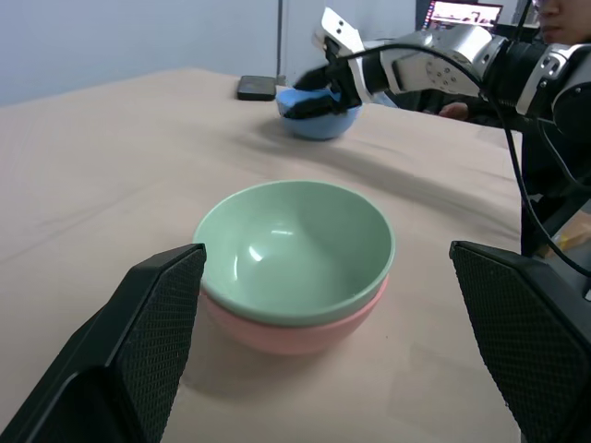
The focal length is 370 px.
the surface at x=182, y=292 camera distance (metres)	0.083
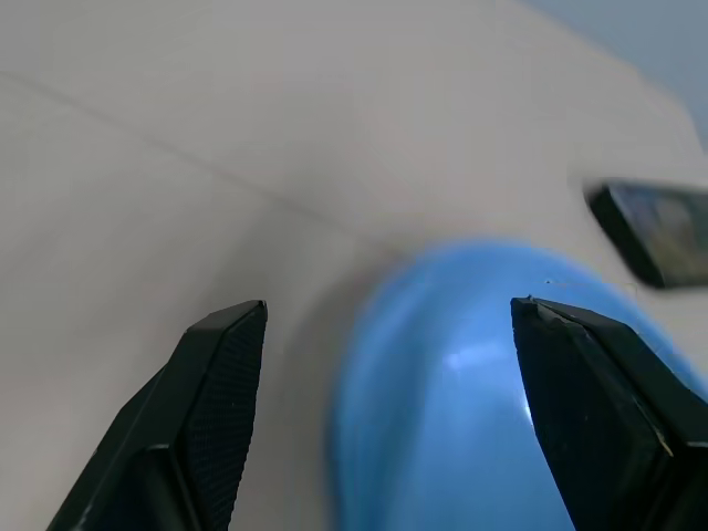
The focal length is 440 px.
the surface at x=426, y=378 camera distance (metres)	0.162
